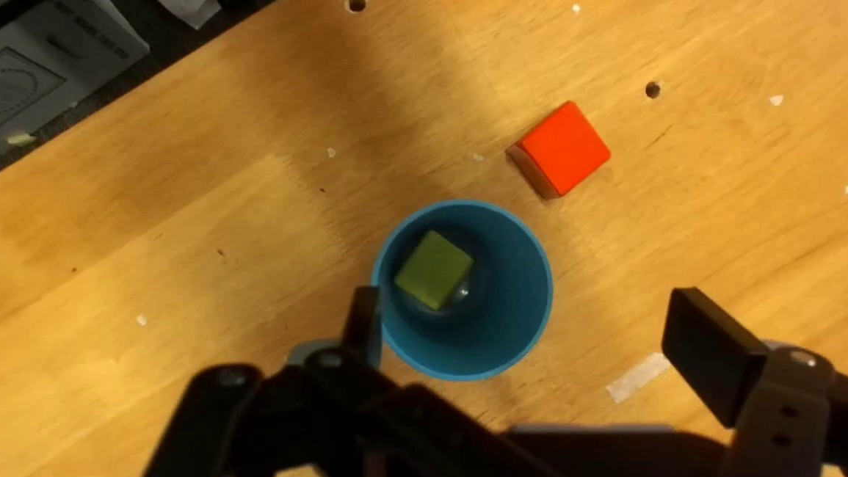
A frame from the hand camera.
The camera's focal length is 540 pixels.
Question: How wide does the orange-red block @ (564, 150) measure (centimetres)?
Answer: 4.8 centimetres

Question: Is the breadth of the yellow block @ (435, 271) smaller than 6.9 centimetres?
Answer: yes

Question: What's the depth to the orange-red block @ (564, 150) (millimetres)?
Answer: 302 millimetres

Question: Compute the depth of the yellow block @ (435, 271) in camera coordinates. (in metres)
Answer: 0.291 metres

